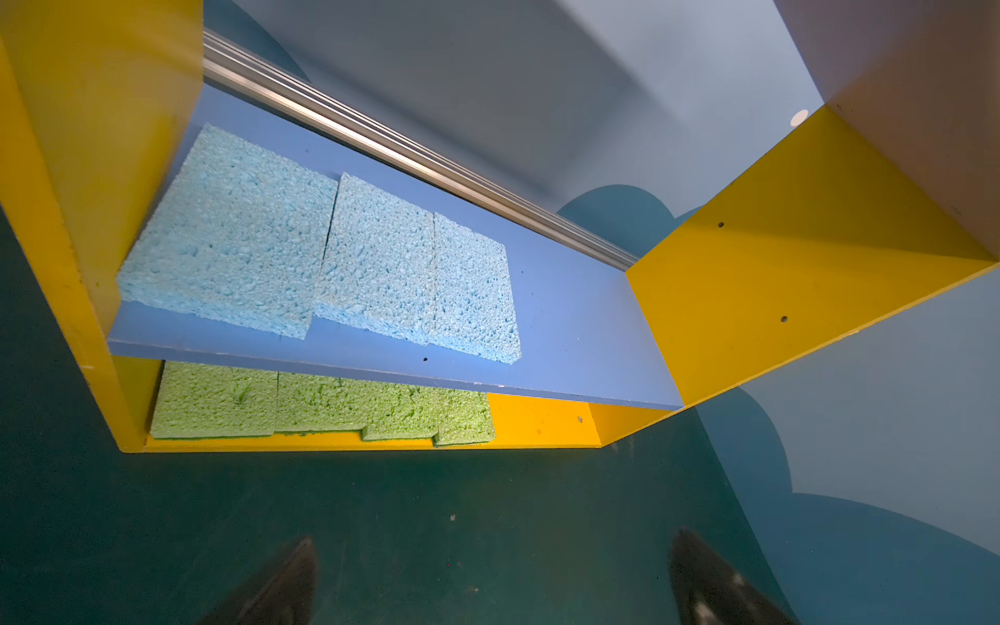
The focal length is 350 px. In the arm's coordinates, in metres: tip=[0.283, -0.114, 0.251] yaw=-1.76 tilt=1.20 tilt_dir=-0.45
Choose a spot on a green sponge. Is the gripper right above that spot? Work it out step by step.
Green sponge: pixel (321, 404)
Spot straight below the gripper: (306, 606)
Error right in the picture ≈ -0.033 m (measured parallel to the ground, though from here the point appears right of the landing spot)
Error up in the picture ≈ 0.124 m
Picture right, in the arm's axes = (cos(yaw), sin(yaw)) = (cos(-1.76), sin(-1.76)) = (-0.188, -0.982)
Picture up, in the arm's axes = (-sin(yaw), cos(yaw)) = (0.982, -0.188)
Move = error right × picture right + error up × picture up = -0.033 × (-0.188, -0.982) + 0.124 × (0.982, -0.188) = (0.128, 0.009) m
New position = tip + move = (0.283, -0.114) + (0.128, 0.009) = (0.411, -0.105) m
Length of the move = √(0.128² + 0.009²) = 0.128 m
Lined up (within 0.02 m)? 0.128 ≥ 0.02, so no
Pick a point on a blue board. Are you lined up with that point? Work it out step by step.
Blue board: pixel (591, 357)
Spot straight below the gripper: (306, 606)
Error right in the picture ≈ 0.186 m
Error up in the picture ≈ 0.188 m
Picture right, in the arm's axes = (cos(yaw), sin(yaw)) = (cos(-1.76), sin(-1.76)) = (-0.188, -0.982)
Picture up, in the arm's axes = (-sin(yaw), cos(yaw)) = (0.982, -0.188)
Move = error right × picture right + error up × picture up = 0.186 × (-0.188, -0.982) + 0.188 × (0.982, -0.188) = (0.150, -0.218) m
New position = tip + move = (0.283, -0.114) + (0.150, -0.218) = (0.433, -0.332) m
Length of the move = √(0.150² + (-0.218)²) = 0.265 m
Lined up (within 0.02 m)? 0.265 ≥ 0.02, so no
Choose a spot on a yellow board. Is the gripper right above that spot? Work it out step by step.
Yellow board: pixel (821, 244)
Spot straight below the gripper: (306, 606)
Error right in the picture ≈ 0.323 m
Error up in the picture ≈ 0.257 m
Picture right, in the arm's axes = (cos(yaw), sin(yaw)) = (cos(-1.76), sin(-1.76)) = (-0.188, -0.982)
Picture up, in the arm's axes = (-sin(yaw), cos(yaw)) = (0.982, -0.188)
Move = error right × picture right + error up × picture up = 0.323 × (-0.188, -0.982) + 0.257 × (0.982, -0.188) = (0.192, -0.366) m
New position = tip + move = (0.283, -0.114) + (0.192, -0.366) = (0.475, -0.480) m
Length of the move = √(0.192² + (-0.366)²) = 0.413 m
Lined up (within 0.02 m)? 0.413 ≥ 0.02, so no
